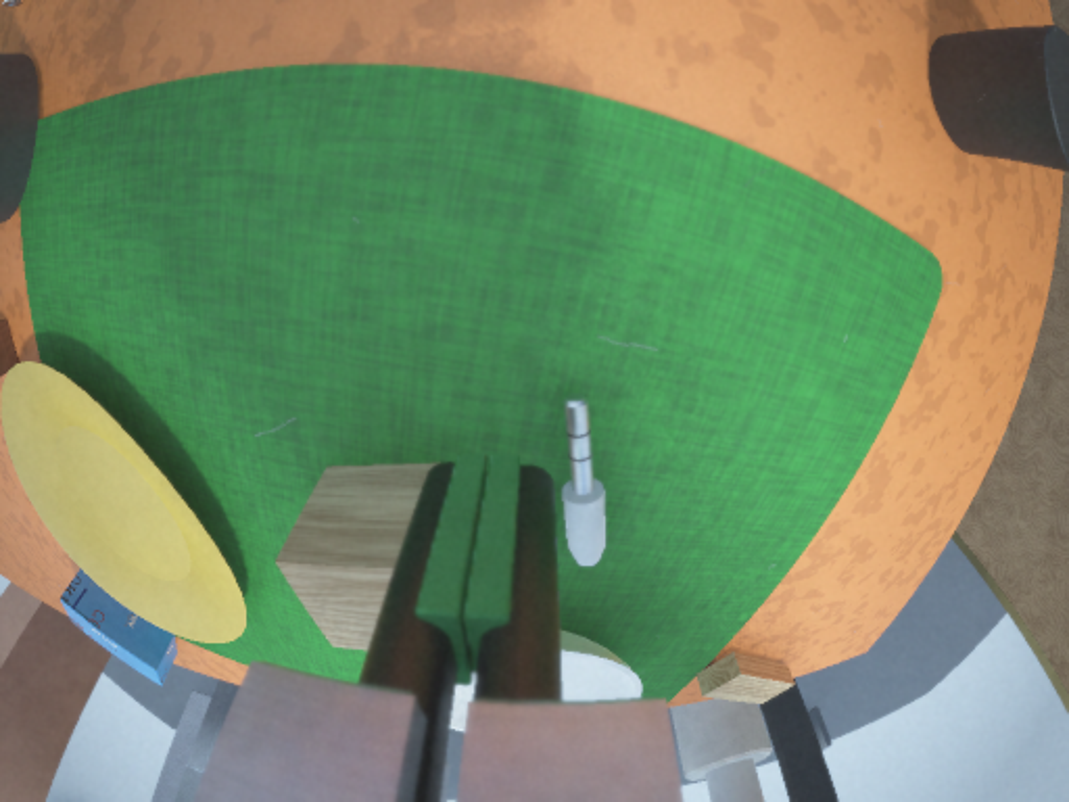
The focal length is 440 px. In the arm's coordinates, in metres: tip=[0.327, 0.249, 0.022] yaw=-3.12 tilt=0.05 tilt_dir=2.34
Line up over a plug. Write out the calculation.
Plug: pixel (583, 493)
Going straight down, the gripper lands at: (496, 439)
Error right in the picture ≈ 0.024 m
Error up in the picture ≈ -0.013 m
Picture right, in the arm's axes = (cos(yaw), sin(yaw)) = (cos(-3.12), sin(-3.12)) = (-1.000, -0.022)
Picture up, in the arm's axes = (-sin(yaw), cos(yaw)) = (0.022, -1.000)
Move = error right * picture right + error up * picture up = 0.024 * (-1.000, -0.022) + (-0.013) * (0.022, -1.000) = (-0.024, 0.012) m
Target = tip + move = (0.327, 0.249) + (-0.024, 0.012) = (0.303, 0.261) m
Length of the move = sqrt((-0.024)^2 + 0.012^2) = 0.027 m
Lined up before the move (within 0.02 m)? 0.027 >= 0.02, so no
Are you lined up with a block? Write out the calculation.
Block: pixel (744, 679)
Going straight down, the gripper lands at: (496, 439)
Error right in the picture ≈ 0.124 m
Error up in the picture ≈ -0.147 m
Picture right, in the arm's axes = (cos(yaw), sin(yaw)) = (cos(-3.12), sin(-3.12)) = (-1.000, -0.022)
Picture up, in the arm's axes = (-sin(yaw), cos(yaw)) = (0.022, -1.000)
Move = error right * picture right + error up * picture up = 0.124 * (-1.000, -0.022) + (-0.147) * (0.022, -1.000) = (-0.127, 0.144) m
Target = tip + move = (0.327, 0.249) + (-0.127, 0.144) = (0.200, 0.393) m
Length of the move = sqrt((-0.127)^2 + 0.144^2) = 0.192 m
Lined up (within 0.02 m)? 0.192 >= 0.02, so no
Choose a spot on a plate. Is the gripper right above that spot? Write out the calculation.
Plate: pixel (115, 508)
Going straight down, the gripper lands at: (496, 439)
Error right in the picture ≈ -0.184 m
Error up in the picture ≈ -0.045 m
Picture right, in the arm's axes = (cos(yaw), sin(yaw)) = (cos(-3.12), sin(-3.12)) = (-1.000, -0.022)
Picture up, in the arm's axes = (-sin(yaw), cos(yaw)) = (0.022, -1.000)
Move = error right * picture right + error up * picture up = -0.184 * (-1.000, -0.022) + (-0.045) * (0.022, -1.000) = (0.183, 0.049) m
Target = tip + move = (0.327, 0.249) + (0.183, 0.049) = (0.510, 0.298) m
Length of the move = sqrt(0.183^2 + 0.049^2) = 0.189 m
Lined up (within 0.02 m)? 0.189 >= 0.02, so no
